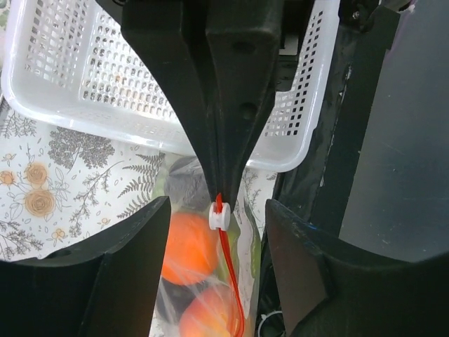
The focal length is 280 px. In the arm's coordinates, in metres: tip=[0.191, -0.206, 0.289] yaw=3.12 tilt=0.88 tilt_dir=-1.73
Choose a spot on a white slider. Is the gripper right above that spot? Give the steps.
White slider: pixel (219, 220)
Spot straight below the gripper: (214, 202)
Offset right in the picture ≈ 0.002 m
Offset up in the picture ≈ -0.010 m
Picture right, in the arm's axes = (cos(yaw), sin(yaw)) = (cos(3.12), sin(3.12)) = (-1.000, 0.022)
Picture up, in the arm's axes = (-sin(yaw), cos(yaw)) = (-0.022, -1.000)
Move = offset right × picture right + offset up × picture up = 0.002 × (-1.000, 0.022) + (-0.010) × (-0.022, -1.000) = (-0.002, 0.010) m
Target = tip + move = (0.191, -0.206) + (-0.002, 0.010) = (0.189, -0.196) m
Distance to move = √((-0.002)² + 0.010²) = 0.010 m
Lined up (within 0.02 m)? 0.010 < 0.02, so yes
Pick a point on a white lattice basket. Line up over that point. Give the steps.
White lattice basket: pixel (72, 75)
Spot straight below the gripper: (214, 202)
Offset right in the picture ≈ -0.167 m
Offset up in the picture ≈ 0.151 m
Picture right, in the arm's axes = (cos(yaw), sin(yaw)) = (cos(3.12), sin(3.12)) = (-1.000, 0.022)
Picture up, in the arm's axes = (-sin(yaw), cos(yaw)) = (-0.022, -1.000)
Move = offset right × picture right + offset up × picture up = -0.167 × (-1.000, 0.022) + 0.151 × (-0.022, -1.000) = (0.164, -0.155) m
Target = tip + move = (0.191, -0.206) + (0.164, -0.155) = (0.355, -0.361) m
Distance to move = √(0.164² + (-0.155)²) = 0.226 m
Lined up before moving (within 0.02 m)? 0.226 ≥ 0.02, so no
